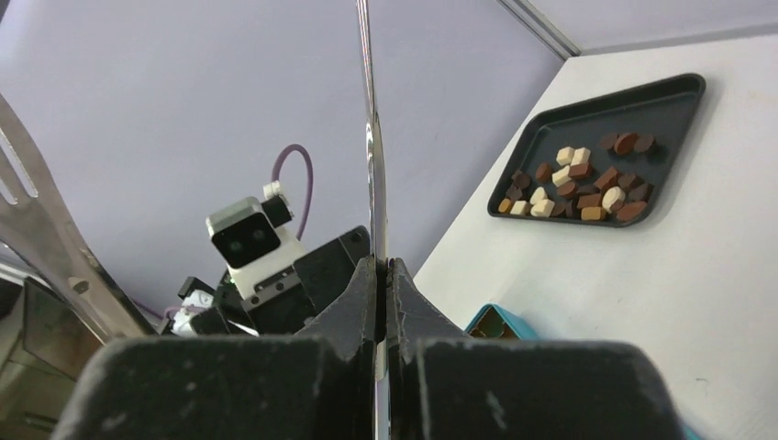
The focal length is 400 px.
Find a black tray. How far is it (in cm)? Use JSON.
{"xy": [652, 109], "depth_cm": 59.2}
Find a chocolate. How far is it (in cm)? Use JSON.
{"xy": [582, 170], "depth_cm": 62.6}
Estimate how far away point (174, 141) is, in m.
0.793
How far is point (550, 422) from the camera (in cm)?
3.0
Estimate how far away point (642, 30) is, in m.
0.664
